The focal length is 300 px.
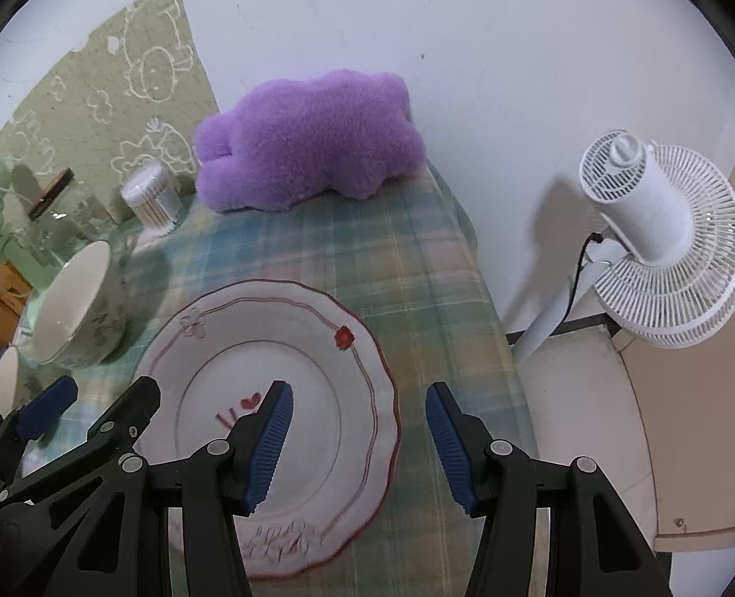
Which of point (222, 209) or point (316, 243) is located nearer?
point (316, 243)

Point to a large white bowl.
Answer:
[80,310]

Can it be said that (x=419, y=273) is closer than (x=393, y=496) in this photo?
No

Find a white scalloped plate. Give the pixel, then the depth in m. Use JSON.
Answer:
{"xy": [272, 334], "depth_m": 0.189}

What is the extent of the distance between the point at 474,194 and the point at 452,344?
12.21 inches

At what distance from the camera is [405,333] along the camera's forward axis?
0.194 metres

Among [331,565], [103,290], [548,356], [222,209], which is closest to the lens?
[331,565]

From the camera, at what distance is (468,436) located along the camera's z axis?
0.079 metres

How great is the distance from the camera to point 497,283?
603 millimetres

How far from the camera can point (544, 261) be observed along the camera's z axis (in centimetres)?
55.6

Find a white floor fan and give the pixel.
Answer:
[656, 236]

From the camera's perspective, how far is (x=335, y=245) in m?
0.245

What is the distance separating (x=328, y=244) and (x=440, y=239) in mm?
91

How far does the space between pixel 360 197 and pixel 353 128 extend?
66 mm

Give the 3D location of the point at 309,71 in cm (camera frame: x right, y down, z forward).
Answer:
(-5.8, -23.9, 24.9)

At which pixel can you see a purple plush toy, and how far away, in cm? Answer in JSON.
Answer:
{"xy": [307, 137], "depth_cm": 22.8}

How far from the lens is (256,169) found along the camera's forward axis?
242 mm

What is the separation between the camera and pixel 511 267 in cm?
56.1

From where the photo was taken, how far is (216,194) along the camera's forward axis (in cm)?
25.9

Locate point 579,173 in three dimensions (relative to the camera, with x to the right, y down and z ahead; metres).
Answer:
(0.236, -0.141, 0.256)

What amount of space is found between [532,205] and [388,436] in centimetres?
46.0
